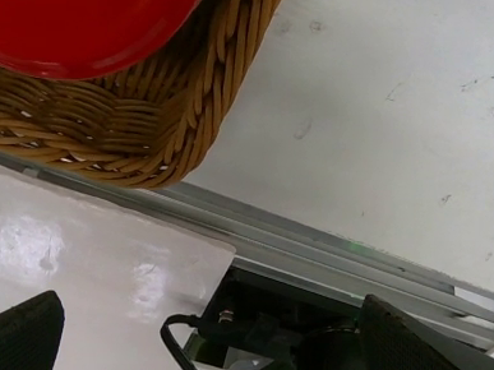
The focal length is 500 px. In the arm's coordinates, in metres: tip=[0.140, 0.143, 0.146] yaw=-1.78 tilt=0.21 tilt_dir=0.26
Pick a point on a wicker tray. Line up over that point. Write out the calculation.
Wicker tray: pixel (137, 126)
Going straight down, the gripper lands at: (245, 106)
Error right in the picture ≈ -0.047 m
Error up in the picture ≈ 0.004 m
Picture right, in the arm's axes = (cos(yaw), sin(yaw)) = (cos(-1.78), sin(-1.78)) = (-0.208, -0.978)
Picture up, in the arm's axes = (-sin(yaw), cos(yaw)) = (0.978, -0.208)
Move = error right × picture right + error up × picture up = -0.047 × (-0.208, -0.978) + 0.004 × (0.978, -0.208) = (0.014, 0.045) m
Target = tip + move = (0.140, 0.143) + (0.014, 0.045) = (0.154, 0.188) m
Length of the move = √(0.014² + 0.045²) = 0.047 m
Lined up before the move (within 0.02 m)? 0.047 ≥ 0.02, so no
